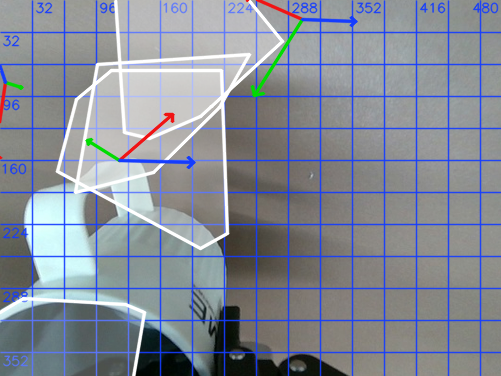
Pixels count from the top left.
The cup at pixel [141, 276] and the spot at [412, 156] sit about 152 millimeters from each other.
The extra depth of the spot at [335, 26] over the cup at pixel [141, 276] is 61 millimeters.
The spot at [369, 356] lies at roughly 230 millimeters from the camera.
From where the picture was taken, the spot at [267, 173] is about 206 millimeters away.
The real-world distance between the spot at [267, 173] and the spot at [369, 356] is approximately 134 millimeters.
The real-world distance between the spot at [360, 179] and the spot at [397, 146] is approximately 26 millimeters.
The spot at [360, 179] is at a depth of 203 millimeters.
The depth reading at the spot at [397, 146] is 197 millimeters.
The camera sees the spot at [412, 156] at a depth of 198 millimeters.
